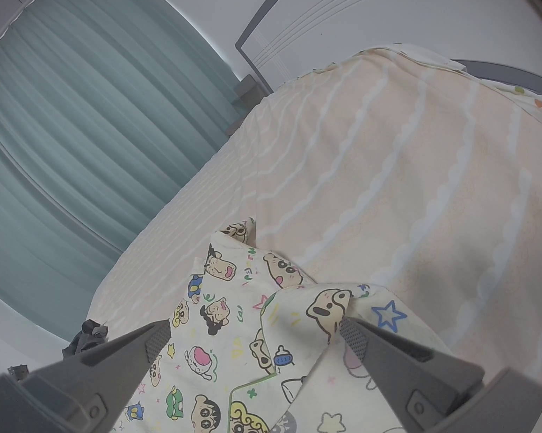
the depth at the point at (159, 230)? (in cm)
That's 74 cm.

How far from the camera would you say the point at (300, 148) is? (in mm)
Roughly 347 mm.

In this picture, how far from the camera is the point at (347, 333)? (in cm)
Roughly 8 cm from the viewpoint.

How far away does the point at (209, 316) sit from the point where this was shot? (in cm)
Around 21 cm.

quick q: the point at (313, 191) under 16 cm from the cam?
nope

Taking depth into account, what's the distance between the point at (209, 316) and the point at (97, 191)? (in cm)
I get 150 cm.

